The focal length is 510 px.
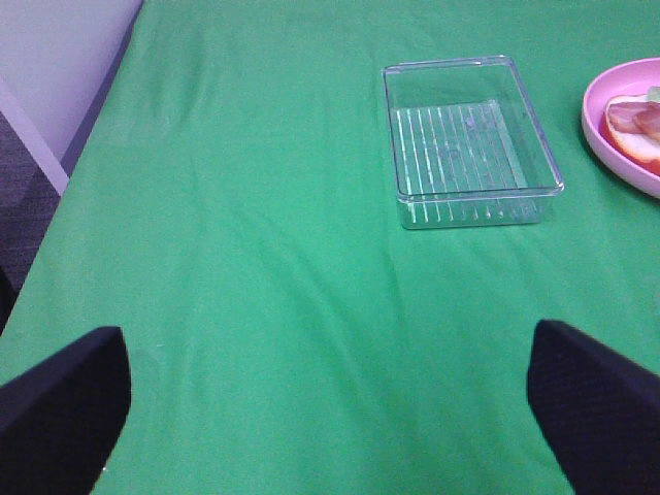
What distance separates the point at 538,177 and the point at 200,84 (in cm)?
40.3

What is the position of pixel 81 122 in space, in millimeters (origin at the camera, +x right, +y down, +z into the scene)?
(-303, -127, 632)

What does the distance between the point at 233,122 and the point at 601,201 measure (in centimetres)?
38.1

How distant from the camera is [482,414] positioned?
1.147 ft

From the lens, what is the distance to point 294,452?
34.3cm

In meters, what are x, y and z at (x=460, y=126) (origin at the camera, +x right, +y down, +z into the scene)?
(0.140, -0.104, 0.539)

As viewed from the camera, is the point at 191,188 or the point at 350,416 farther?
the point at 191,188

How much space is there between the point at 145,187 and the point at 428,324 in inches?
12.23

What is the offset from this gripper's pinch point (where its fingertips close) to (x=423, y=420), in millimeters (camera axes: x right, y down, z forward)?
(65, 102, 229)

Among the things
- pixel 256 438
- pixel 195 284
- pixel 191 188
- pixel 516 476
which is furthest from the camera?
pixel 191 188

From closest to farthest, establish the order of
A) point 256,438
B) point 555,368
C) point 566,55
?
point 555,368
point 256,438
point 566,55

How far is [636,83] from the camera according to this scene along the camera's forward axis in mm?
542

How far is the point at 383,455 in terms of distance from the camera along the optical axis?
0.337m

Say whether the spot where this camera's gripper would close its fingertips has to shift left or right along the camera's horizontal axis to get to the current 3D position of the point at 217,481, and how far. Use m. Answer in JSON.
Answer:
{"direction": "left", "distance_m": 0.072}

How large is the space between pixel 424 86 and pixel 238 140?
0.212 m

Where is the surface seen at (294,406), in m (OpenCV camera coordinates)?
(-0.024, 0.129, 0.362)

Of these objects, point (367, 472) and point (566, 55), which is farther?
point (566, 55)

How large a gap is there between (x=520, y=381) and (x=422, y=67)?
0.332m

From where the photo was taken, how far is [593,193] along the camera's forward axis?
0.468 meters

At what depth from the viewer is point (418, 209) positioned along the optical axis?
1.507ft

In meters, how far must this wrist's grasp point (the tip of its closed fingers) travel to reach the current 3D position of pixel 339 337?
0.278

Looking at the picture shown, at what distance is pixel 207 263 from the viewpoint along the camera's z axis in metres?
0.449

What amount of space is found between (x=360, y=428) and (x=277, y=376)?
7.0 cm

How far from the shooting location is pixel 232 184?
0.510 m

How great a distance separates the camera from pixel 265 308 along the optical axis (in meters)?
0.415

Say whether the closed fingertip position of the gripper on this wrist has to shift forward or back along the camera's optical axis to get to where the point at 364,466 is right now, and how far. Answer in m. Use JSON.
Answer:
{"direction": "forward", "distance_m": 0.213}

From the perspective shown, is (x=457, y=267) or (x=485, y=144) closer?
(x=457, y=267)
